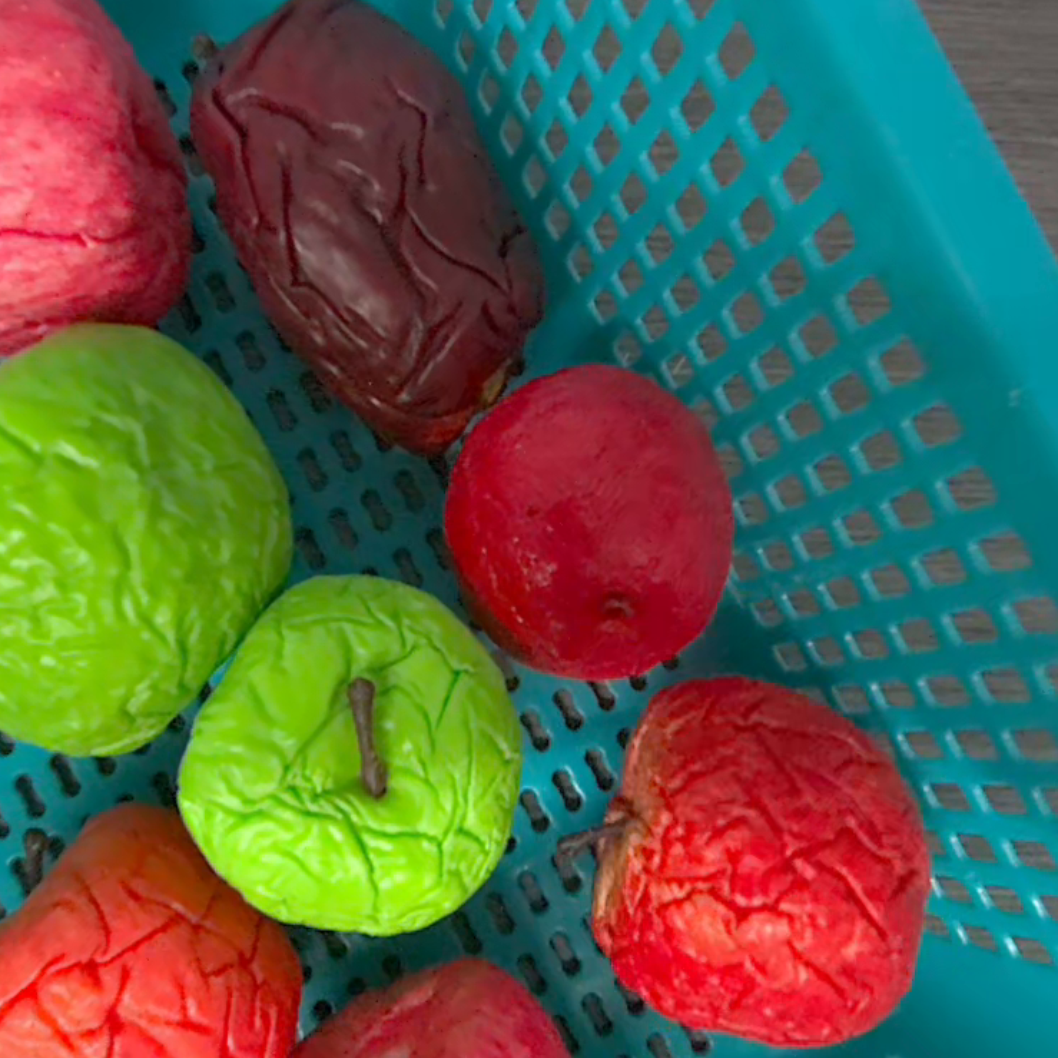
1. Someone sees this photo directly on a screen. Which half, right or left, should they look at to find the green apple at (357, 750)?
left
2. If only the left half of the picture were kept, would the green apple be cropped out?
no
